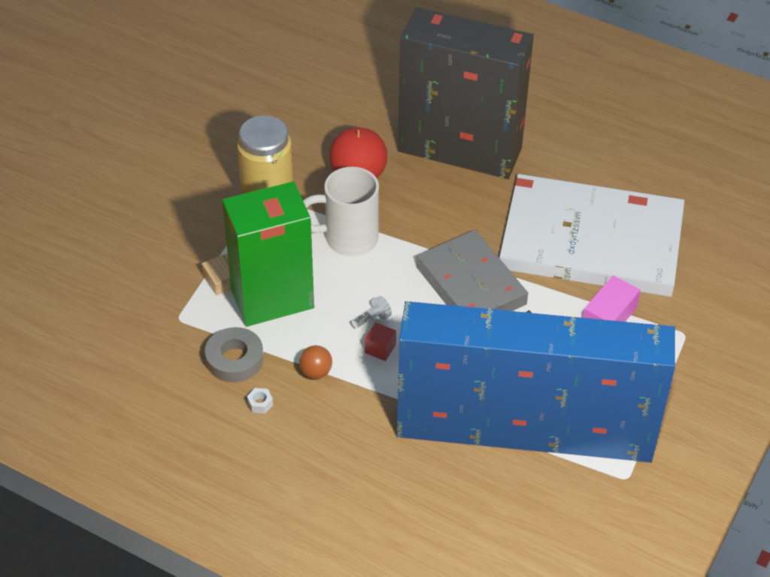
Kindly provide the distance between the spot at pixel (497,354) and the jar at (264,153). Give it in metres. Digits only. 0.45
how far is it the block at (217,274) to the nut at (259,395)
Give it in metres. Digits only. 0.18
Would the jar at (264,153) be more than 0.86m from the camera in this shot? Yes.
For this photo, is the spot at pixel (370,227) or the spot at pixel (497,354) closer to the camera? spot at pixel (497,354)
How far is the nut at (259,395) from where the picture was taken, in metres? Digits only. 1.84
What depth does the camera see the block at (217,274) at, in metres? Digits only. 1.94
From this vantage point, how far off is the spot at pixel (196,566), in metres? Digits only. 1.39
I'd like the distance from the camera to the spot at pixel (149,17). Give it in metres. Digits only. 2.29
